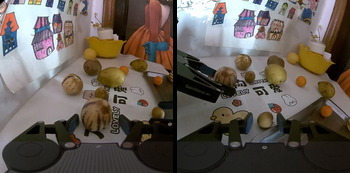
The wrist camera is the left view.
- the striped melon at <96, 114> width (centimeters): 4.6
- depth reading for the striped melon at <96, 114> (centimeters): 13.1
